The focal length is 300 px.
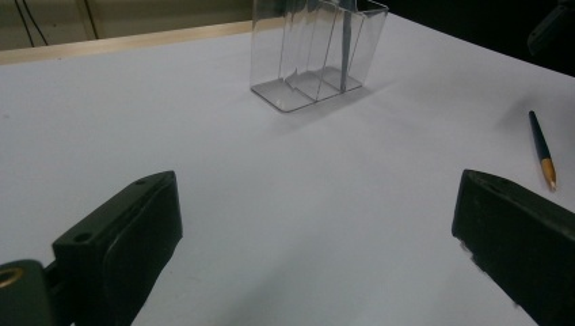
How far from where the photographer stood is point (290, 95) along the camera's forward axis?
267 millimetres

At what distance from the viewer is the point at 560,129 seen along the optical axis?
1.072 ft

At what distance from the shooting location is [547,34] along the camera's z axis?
0.28 m

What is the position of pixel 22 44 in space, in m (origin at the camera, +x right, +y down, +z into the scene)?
(-0.966, -0.434, 1.066)

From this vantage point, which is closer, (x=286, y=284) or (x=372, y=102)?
(x=286, y=284)

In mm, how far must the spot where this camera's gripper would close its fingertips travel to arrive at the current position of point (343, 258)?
78

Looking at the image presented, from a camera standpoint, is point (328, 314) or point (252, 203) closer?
point (328, 314)

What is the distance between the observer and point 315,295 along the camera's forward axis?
6.00 inches

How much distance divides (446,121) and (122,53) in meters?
0.36

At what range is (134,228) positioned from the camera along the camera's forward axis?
0.222ft

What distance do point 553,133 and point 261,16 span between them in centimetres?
33.3

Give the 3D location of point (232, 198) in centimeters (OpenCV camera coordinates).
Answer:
(-3.6, 2.3, 19.3)

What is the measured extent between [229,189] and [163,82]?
0.16 metres

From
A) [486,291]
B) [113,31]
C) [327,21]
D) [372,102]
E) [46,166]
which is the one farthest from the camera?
[113,31]

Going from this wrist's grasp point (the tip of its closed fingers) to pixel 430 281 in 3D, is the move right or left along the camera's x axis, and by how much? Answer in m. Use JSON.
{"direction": "right", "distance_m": 0.072}

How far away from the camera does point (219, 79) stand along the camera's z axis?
0.31 metres

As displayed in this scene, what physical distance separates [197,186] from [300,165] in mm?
78

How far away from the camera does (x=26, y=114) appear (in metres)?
0.23

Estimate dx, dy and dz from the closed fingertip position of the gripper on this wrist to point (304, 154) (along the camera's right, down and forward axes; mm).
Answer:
(4, -15, 123)

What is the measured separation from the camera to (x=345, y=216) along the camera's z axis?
0.639 feet

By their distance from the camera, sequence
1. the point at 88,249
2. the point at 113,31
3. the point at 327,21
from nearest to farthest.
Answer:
1. the point at 88,249
2. the point at 327,21
3. the point at 113,31

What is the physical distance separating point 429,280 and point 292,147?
134 mm

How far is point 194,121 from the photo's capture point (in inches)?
9.84

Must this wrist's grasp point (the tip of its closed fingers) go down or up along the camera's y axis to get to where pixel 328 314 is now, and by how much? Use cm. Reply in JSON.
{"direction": "down", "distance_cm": 6.8}

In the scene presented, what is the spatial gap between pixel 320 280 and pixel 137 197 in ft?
0.38

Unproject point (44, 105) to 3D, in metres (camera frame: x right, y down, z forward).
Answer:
(-0.200, -0.048, 0.239)

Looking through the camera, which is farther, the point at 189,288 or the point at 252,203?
the point at 252,203
